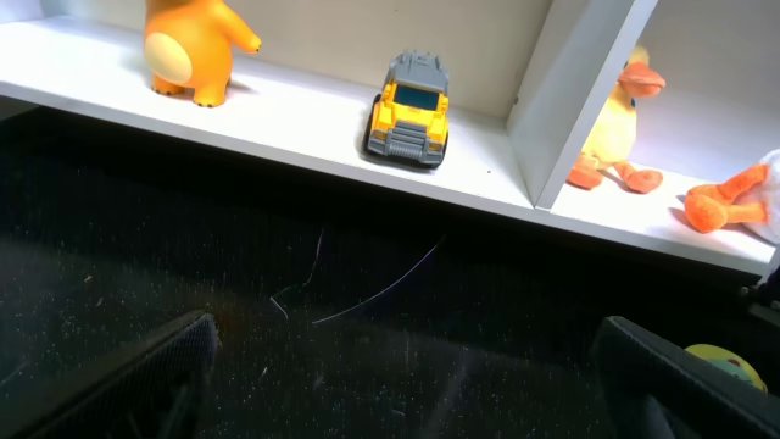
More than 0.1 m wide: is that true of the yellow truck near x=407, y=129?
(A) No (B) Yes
A
